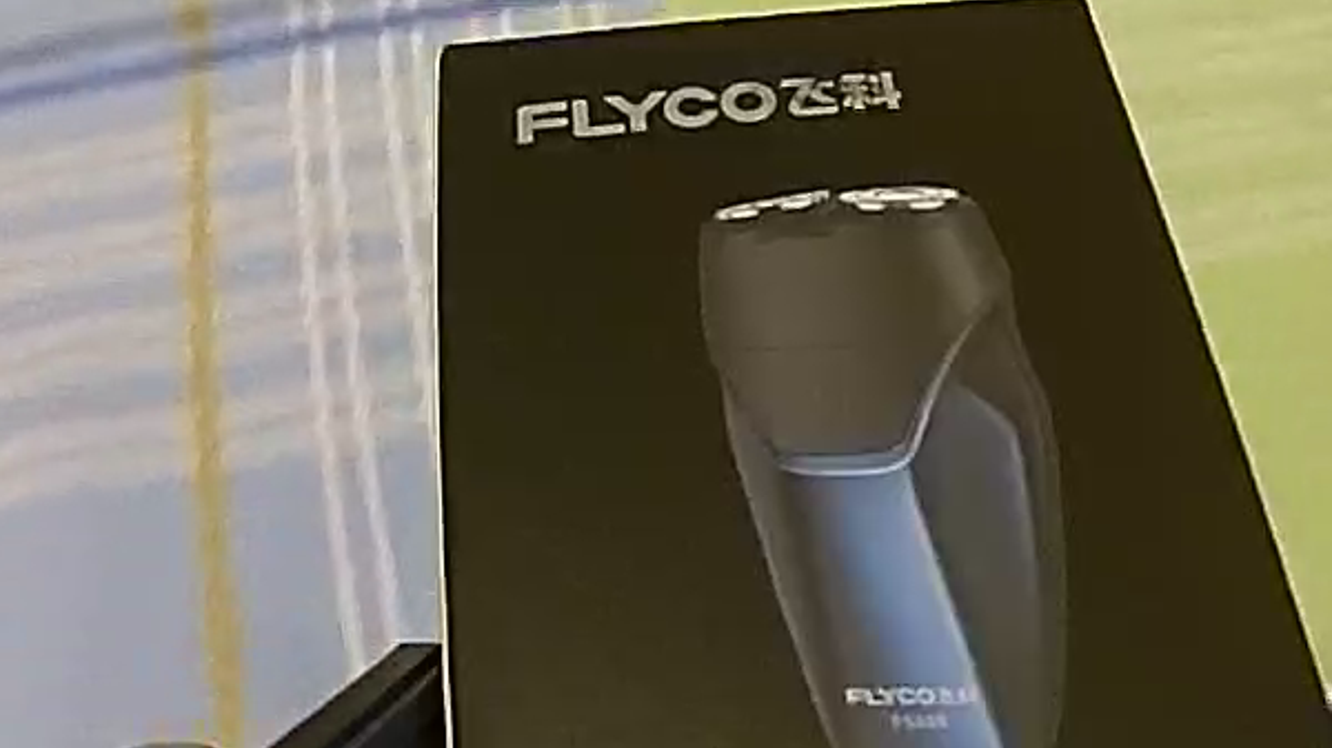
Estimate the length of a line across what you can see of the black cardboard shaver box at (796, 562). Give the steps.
True size: about 7.4 cm
Edges: (446, 599), (1261, 515)
Apparent size = sqrt((1261 - 446)^2 + (599 - 515)^2) = 819 px
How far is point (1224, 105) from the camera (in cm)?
25.5
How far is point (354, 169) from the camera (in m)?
0.231
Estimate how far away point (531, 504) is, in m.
0.146
